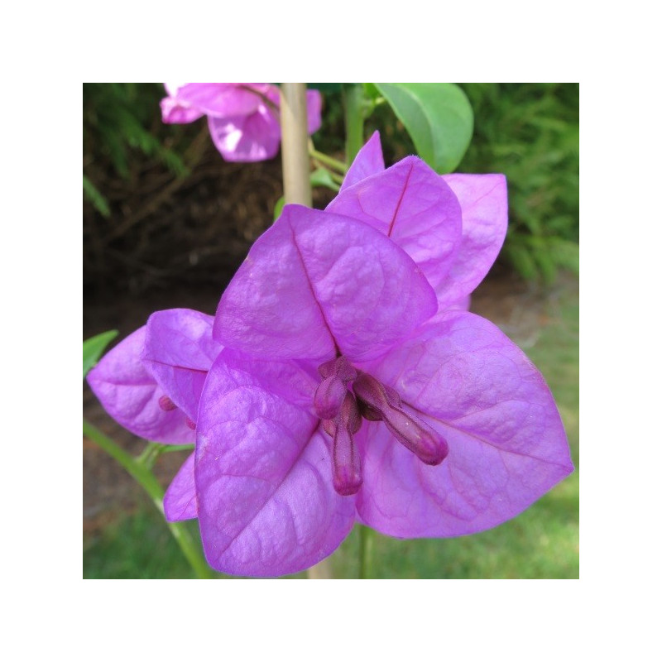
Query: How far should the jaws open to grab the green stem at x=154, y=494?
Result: I'd say 0.1 inches.
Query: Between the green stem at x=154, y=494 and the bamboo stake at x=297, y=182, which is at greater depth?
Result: The green stem is more distant.
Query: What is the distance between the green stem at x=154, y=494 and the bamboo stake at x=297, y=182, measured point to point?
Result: About 2.7 inches apart.
